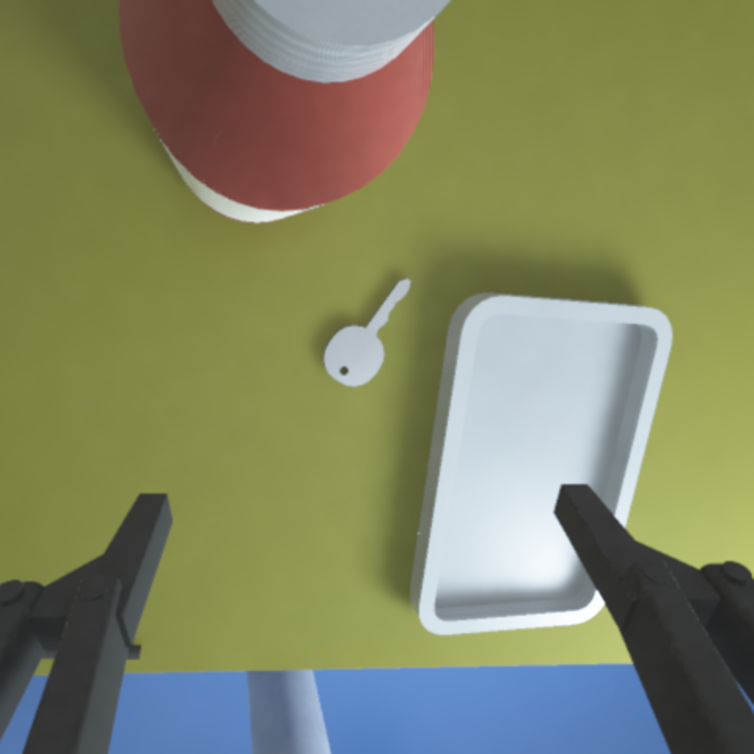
I need to line up with the tray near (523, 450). How far sideways?
[A] 88 mm to the left [B] 88 mm to the right
[B]
how far is the bottle off the gripper centerline, left or right (millimeters)?
16 mm to the left
From fingertips to the key near (360, 344), what's the distance?
[A] 106 mm [B] 60 mm
[A]
Left or right: where is pixel (148, 242) relative to the jaws?
[A] right [B] left
[B]
Teleop check — nudging the hand 70 mm forward, would it still be short of pixel (148, 242)?
[A] No [B] Yes
[B]
